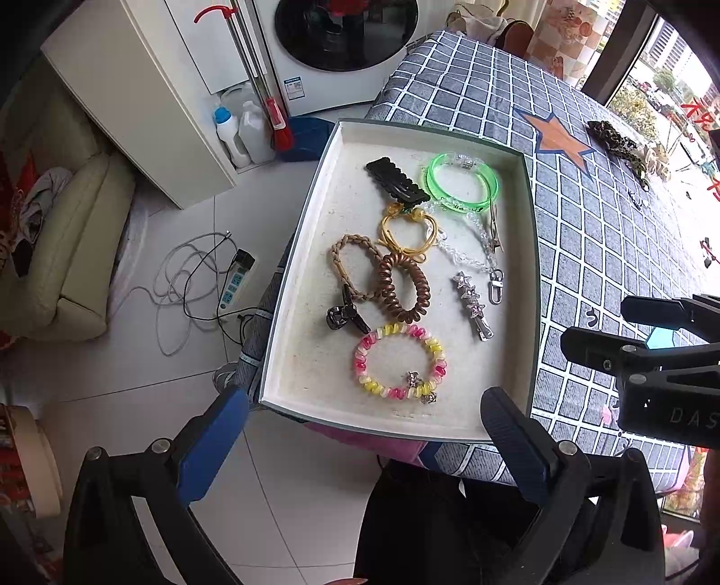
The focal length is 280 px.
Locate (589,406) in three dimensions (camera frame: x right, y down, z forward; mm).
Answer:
(238, 104, 206)

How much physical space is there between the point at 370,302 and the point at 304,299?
0.058 meters

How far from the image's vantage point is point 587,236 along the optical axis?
0.822 feet

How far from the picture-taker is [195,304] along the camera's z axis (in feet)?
2.756

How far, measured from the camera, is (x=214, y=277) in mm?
860

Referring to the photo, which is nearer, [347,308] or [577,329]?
[577,329]

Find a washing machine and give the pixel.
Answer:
[341, 41]

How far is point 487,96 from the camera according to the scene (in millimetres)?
306

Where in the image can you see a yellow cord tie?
(407,234)

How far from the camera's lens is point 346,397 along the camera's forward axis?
220 mm

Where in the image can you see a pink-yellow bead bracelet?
(400, 359)

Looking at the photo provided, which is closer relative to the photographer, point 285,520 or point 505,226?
point 505,226

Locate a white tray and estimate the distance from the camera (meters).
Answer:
(314, 252), 0.251 meters

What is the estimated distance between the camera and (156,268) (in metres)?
0.879

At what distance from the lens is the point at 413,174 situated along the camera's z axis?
0.266 m

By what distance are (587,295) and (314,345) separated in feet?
0.965

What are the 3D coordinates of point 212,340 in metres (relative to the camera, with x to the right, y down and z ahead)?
(-0.492, 0.109, 0.810)

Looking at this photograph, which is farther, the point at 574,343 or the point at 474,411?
the point at 474,411

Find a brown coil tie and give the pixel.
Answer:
[403,288]

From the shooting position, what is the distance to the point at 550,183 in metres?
0.268

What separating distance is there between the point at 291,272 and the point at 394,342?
10.4 cm

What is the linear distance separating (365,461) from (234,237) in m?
0.855

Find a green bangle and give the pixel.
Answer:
[458, 186]
